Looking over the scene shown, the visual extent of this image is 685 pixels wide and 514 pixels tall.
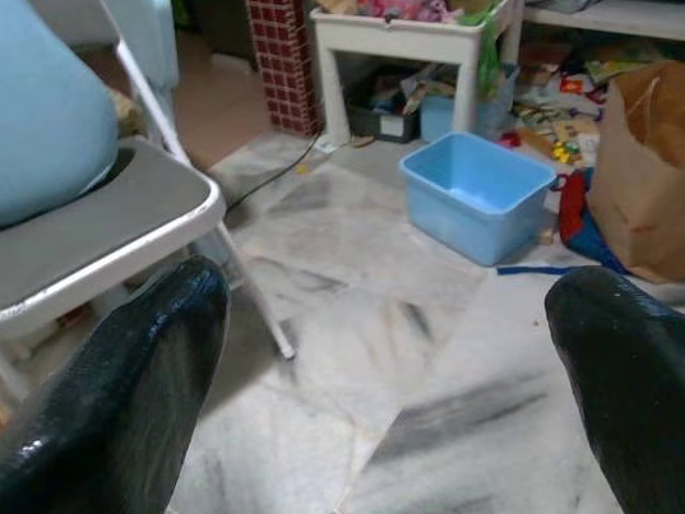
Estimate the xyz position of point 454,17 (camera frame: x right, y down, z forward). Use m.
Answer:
(0.279, -0.597, 1.270)

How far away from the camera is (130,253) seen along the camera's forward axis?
716mm

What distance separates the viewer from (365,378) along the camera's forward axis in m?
0.997

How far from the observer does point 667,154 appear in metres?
1.067

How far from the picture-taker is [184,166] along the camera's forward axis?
87.0 cm

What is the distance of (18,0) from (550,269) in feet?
3.638

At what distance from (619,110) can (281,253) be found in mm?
797

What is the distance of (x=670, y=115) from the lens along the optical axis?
1024 millimetres

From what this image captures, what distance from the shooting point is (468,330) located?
1.057 m

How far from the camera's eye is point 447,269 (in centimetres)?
118.9

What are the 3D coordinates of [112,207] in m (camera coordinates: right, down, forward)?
(-0.362, -0.078, 0.805)

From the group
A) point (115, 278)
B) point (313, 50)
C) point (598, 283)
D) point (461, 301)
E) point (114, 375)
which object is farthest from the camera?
point (313, 50)

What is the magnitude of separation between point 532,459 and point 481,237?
18.77 inches

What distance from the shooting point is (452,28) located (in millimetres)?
1230

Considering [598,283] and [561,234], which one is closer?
[598,283]

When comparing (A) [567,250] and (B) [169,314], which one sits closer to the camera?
(B) [169,314]

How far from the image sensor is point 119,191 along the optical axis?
2.733 ft

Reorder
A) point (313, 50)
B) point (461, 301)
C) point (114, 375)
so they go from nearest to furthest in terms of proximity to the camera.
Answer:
point (114, 375)
point (461, 301)
point (313, 50)

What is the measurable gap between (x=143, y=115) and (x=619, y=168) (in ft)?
3.022

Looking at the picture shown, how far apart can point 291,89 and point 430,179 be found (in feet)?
1.833

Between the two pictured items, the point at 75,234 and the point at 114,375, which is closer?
the point at 114,375

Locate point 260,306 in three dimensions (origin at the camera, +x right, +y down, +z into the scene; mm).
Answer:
(-161, 98, 1005)
